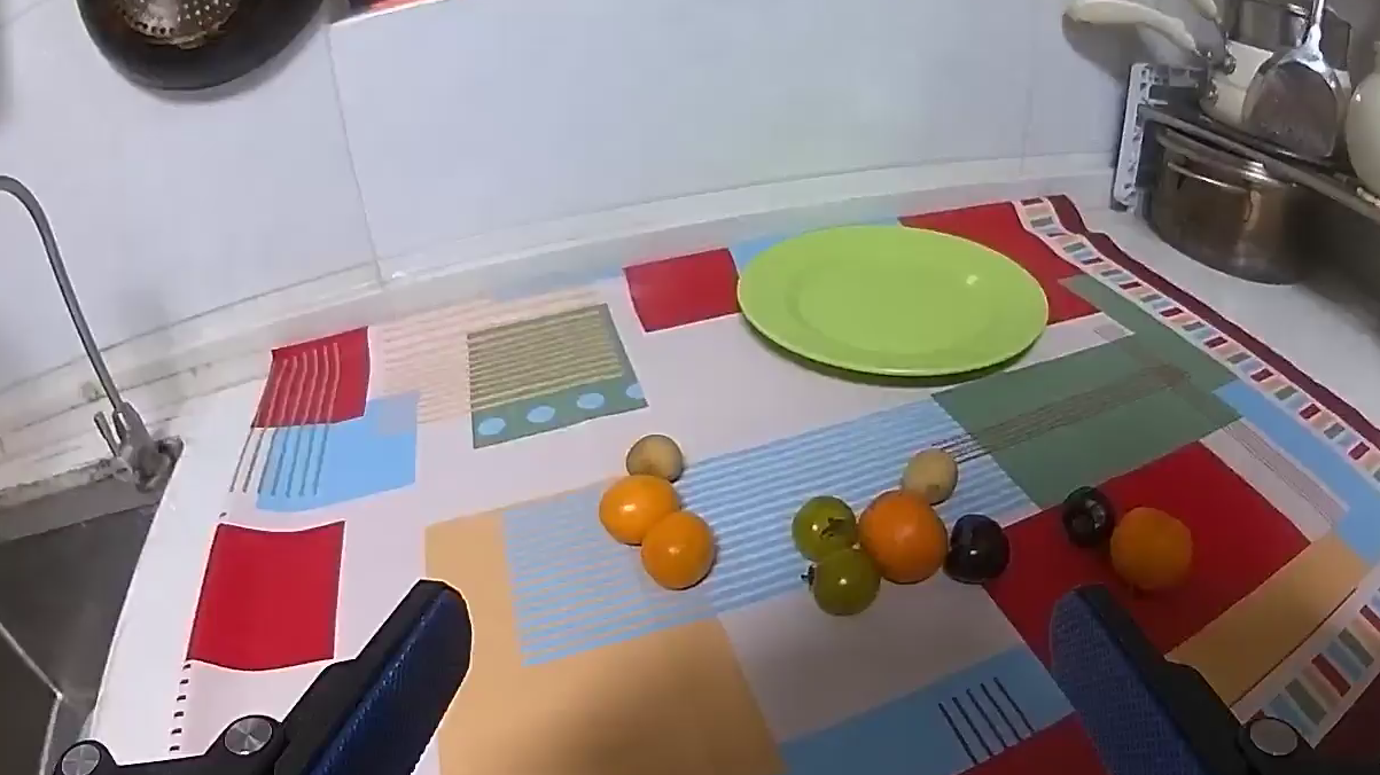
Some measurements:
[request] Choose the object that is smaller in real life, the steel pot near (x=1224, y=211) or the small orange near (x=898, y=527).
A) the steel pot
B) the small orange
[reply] B) the small orange
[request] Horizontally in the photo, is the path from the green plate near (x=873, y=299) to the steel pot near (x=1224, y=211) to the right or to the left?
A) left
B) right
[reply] B) right
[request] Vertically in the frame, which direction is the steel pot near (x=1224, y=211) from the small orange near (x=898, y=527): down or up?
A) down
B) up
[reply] B) up
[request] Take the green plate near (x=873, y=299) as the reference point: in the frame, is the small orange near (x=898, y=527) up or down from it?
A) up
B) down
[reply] B) down
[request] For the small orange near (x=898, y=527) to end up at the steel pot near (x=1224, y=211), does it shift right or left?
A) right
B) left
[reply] A) right
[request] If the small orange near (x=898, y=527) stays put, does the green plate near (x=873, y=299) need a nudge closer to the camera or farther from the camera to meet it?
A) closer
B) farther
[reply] A) closer
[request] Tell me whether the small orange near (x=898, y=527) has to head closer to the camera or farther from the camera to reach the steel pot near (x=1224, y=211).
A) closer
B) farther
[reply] B) farther
